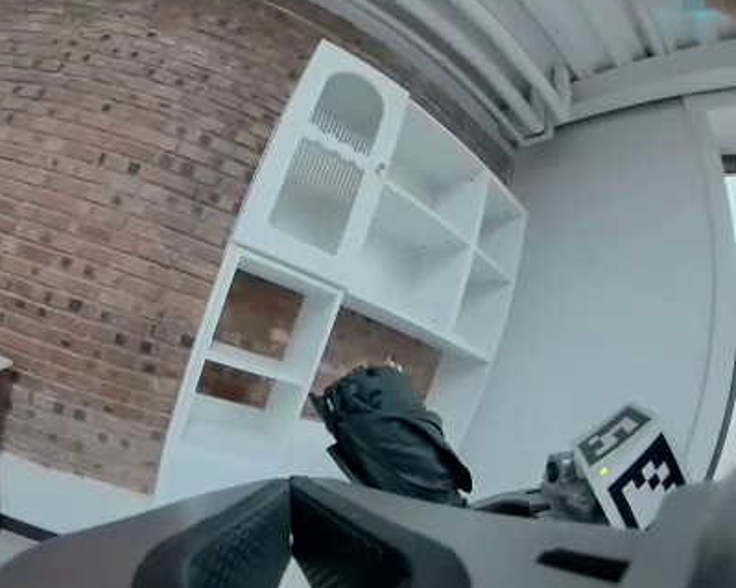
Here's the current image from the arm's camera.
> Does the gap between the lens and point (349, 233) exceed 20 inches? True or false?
True.
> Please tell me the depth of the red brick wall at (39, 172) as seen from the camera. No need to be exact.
Around 17 inches.
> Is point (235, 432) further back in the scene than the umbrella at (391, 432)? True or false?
True.
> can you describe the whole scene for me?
the view is tilted and wide-angle, with dark gripper fingers along the bottom and a bundle of black fabric just beyond them. behind it is a white cabinet with open, mostly empty shelves and a ribbed glass door, set against a brick wall. a cube with black-and-white marker patterns sits at the lower right, and white pipes run along the ceiling.
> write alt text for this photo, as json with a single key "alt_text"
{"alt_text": "Gripper camera view of a bundled black fabric item in front of a mostly empty white cabinet, with a brick wall on the left and a black-and-white marker cube at the lower right"}
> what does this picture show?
a tilted wide-angle view past a dark gripper of a folded black item, possibly an umbrella, in front of a white shelving unit against a brick wall.
